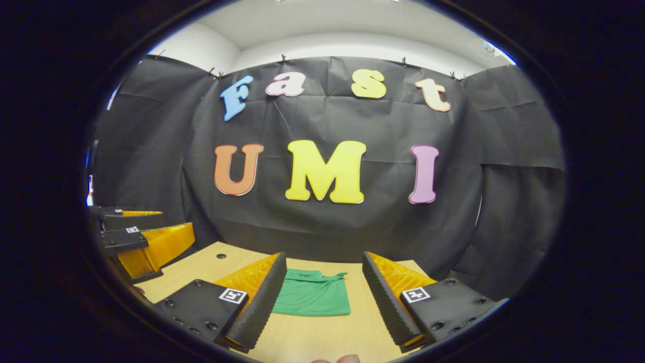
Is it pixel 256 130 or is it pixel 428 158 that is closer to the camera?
pixel 428 158

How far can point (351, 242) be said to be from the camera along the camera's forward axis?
702 mm

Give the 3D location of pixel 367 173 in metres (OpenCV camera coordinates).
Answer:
(0.193, -0.063, 0.688)

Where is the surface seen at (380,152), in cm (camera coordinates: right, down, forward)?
(26.2, -17.2, 68.6)

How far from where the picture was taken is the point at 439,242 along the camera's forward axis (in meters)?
0.650

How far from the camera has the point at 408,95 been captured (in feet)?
2.245

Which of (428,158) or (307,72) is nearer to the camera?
(428,158)

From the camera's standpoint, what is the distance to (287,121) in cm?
73.2

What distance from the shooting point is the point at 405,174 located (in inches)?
26.22

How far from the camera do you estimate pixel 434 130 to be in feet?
2.149

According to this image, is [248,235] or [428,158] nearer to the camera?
[428,158]

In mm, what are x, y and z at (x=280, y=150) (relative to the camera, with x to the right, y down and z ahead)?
(-200, -188, 731)

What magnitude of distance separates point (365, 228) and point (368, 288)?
0.309m

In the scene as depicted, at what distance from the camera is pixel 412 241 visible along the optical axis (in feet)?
2.227

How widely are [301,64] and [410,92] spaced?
70.6 cm

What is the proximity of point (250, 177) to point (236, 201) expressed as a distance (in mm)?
167

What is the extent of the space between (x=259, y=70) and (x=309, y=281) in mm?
1402

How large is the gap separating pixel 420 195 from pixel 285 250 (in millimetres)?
715

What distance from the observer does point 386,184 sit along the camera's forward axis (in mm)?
677

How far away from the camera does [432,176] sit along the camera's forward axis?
647 mm

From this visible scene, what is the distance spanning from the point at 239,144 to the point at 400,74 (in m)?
1.079
